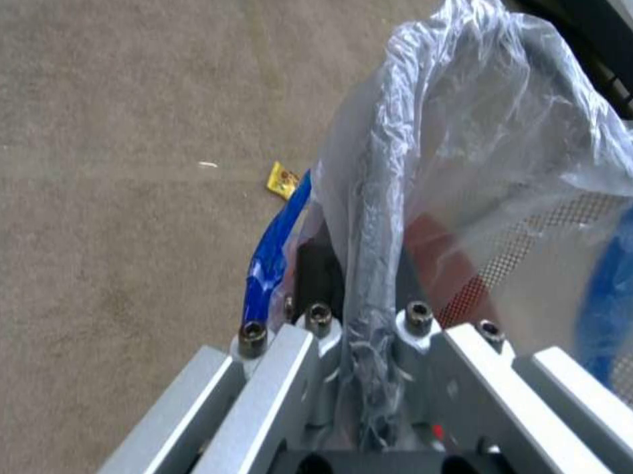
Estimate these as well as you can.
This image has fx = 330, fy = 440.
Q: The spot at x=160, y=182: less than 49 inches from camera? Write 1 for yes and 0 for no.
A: 1
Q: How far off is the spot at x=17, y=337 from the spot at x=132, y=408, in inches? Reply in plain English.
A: Measured in 3D, the distance from the spot at x=132, y=408 to the spot at x=17, y=337 is 5.7 inches.
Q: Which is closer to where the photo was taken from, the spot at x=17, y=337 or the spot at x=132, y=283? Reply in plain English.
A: Comparing how far the spot at x=17, y=337 and the spot at x=132, y=283 are from the camera, the nearer is the spot at x=17, y=337.
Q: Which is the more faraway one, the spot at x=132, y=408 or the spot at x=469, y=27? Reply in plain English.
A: Of the spot at x=132, y=408 and the spot at x=469, y=27, the more remote from the camera is the spot at x=132, y=408.
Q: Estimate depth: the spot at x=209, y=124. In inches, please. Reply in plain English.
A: The z-distance from the camera to the spot at x=209, y=124 is 24.9 inches.
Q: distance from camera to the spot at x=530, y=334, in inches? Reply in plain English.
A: The z-distance from the camera to the spot at x=530, y=334 is 7.9 inches.
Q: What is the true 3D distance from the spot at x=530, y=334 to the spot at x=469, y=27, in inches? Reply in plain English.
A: Measured in 3D, the distance from the spot at x=530, y=334 to the spot at x=469, y=27 is 5.9 inches.
